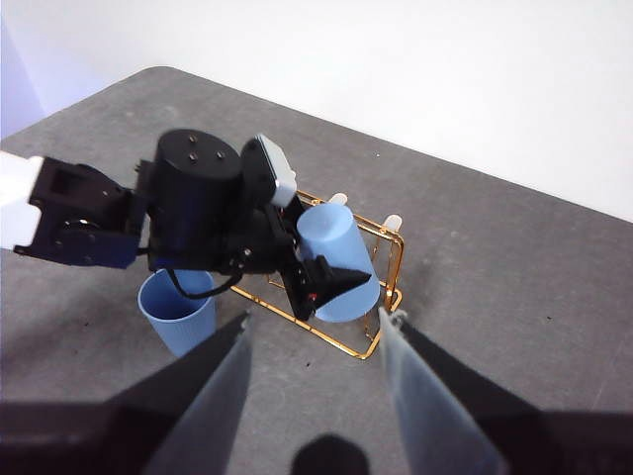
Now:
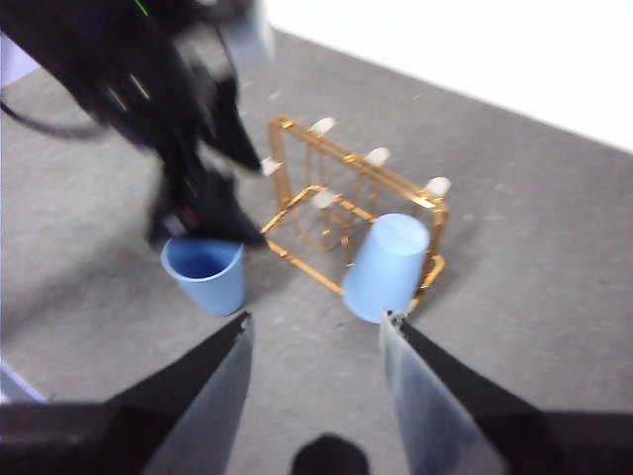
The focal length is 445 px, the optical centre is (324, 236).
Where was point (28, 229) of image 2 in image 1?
[4, 280]
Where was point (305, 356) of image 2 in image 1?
[274, 396]
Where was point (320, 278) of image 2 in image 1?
[290, 318]
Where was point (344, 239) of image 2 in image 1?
hidden
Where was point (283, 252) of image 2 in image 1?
[253, 297]
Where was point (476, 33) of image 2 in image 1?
[426, 100]
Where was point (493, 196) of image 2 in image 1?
[447, 242]
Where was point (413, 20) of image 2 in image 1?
[371, 89]
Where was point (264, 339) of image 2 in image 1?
hidden
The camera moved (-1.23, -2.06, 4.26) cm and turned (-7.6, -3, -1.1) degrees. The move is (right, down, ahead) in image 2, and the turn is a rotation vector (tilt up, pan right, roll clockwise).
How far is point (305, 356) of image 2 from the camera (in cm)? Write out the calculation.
Same point in image 1: (274, 396)
Lens distortion: small
Corrected for the turn = (274, 396) rotated by (7.6, 3, 1.1) degrees = (297, 331)
Disparity in y = 331 - 356 = -25 px
Pixels from centre = 331 - 236 = 95 px
Depth = (focal length · move down - pixels from centre · move ahead) / disparity = (445 · (-2.06) - 95 · 4.26) / (-25) = (-916.7 - 404.7) / (-25) = -1321.4 / (-25) = 52.9 cm
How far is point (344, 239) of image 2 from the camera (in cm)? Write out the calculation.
Same point in image 1: hidden, so can't triangulate
Depth ≈ 60.9 cm
